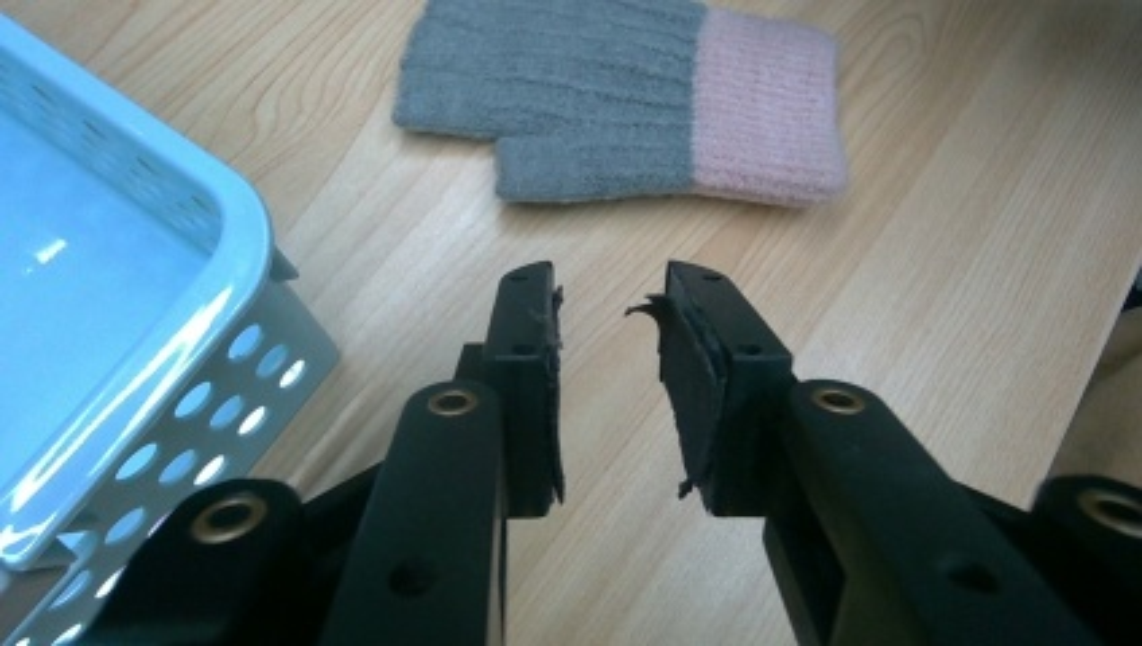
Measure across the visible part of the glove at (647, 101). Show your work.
Real size ≈ 15.6 cm
Endpoints: (397, 99), (836, 104)
Size in pixels = √((836 − 397)² + (104 − 99)²) = 439 px
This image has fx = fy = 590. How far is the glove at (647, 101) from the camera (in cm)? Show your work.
Distance = focal length × real size ÷ size in pixels = 590 × 15.6 ÷ 439 = 21.0 cm
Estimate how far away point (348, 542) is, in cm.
7.0
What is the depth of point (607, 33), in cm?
21.8
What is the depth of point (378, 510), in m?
0.060
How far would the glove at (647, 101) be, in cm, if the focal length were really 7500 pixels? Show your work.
Distance = focal length × real size ÷ size in pixels = 7500 × 15.6 ÷ 439 = 266.5 cm
